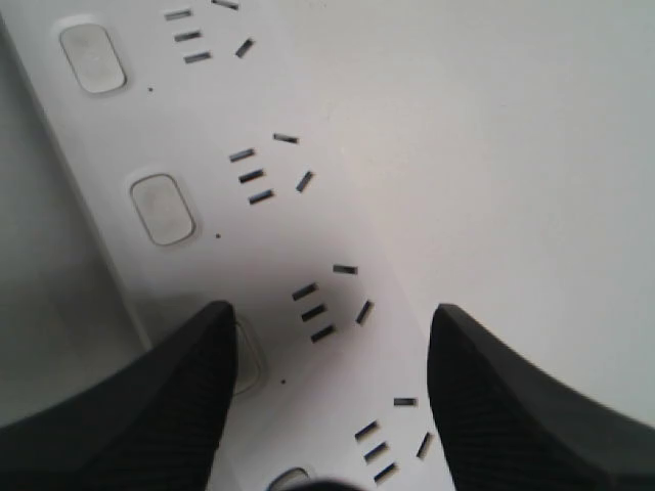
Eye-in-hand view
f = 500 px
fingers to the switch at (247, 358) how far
2.5 centimeters
